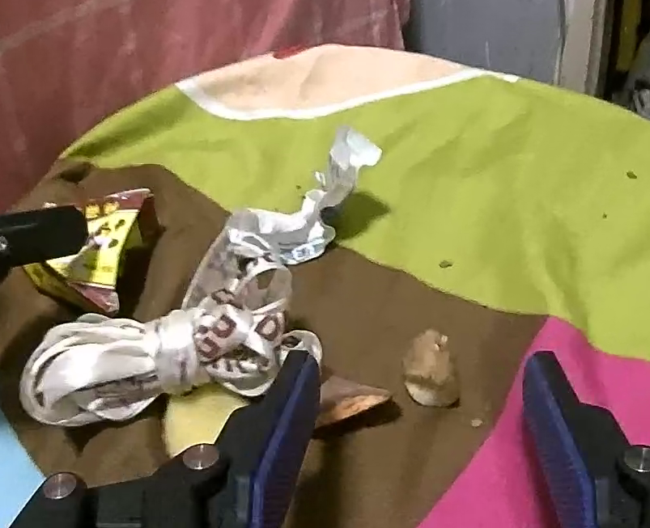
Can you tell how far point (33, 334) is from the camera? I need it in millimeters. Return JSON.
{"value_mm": 178}
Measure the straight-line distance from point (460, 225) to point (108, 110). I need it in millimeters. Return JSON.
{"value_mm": 270}
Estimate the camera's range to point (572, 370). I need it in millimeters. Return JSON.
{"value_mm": 137}
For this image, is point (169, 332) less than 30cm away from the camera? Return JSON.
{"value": true}
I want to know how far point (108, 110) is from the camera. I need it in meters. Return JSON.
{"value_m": 0.330}
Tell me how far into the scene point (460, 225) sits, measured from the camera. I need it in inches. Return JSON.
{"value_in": 8.0}
